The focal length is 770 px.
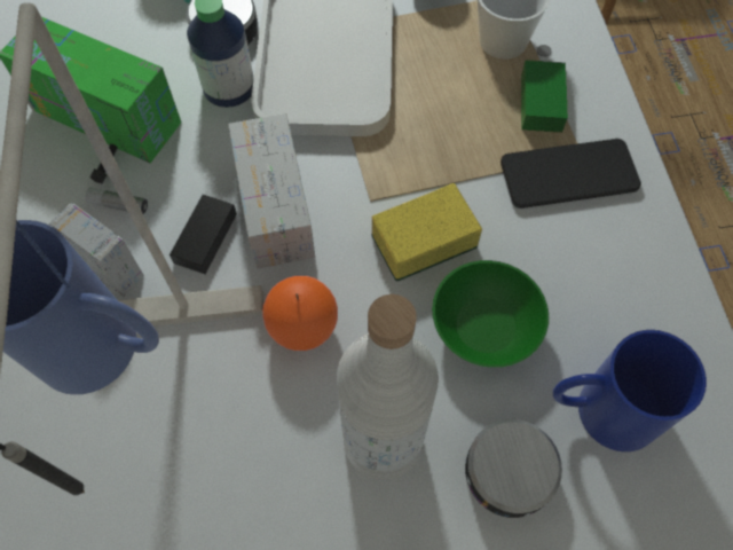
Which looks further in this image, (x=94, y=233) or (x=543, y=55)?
(x=543, y=55)

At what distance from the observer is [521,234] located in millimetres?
838

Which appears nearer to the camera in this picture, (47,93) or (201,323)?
(201,323)

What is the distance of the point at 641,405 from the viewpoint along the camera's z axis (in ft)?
2.46

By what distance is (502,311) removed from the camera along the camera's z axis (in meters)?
0.79

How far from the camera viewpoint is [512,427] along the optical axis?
2.320ft

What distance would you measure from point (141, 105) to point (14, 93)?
1.417ft

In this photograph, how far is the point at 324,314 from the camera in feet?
2.40

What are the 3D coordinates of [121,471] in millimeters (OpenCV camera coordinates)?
(-231, 186, 725)

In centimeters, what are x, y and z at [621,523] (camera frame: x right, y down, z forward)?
(23.4, 22.7, 70.3)

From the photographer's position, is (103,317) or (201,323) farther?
(201,323)

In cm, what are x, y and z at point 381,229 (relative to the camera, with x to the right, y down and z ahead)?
(1.6, -4.7, 79.4)

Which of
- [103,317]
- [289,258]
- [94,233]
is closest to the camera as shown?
[103,317]

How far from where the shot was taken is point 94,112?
0.83 metres

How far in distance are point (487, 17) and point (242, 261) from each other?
1.309 feet

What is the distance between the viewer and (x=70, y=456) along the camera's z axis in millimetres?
731

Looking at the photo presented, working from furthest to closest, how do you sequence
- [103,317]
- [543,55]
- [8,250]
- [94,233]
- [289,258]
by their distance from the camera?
[543,55] → [289,258] → [94,233] → [103,317] → [8,250]

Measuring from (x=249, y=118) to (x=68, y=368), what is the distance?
48.6cm

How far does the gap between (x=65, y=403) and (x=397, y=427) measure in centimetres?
37.4

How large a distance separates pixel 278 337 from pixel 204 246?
14.3 cm

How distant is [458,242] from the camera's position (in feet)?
2.60

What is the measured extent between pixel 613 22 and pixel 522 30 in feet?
4.46

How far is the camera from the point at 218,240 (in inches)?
32.22
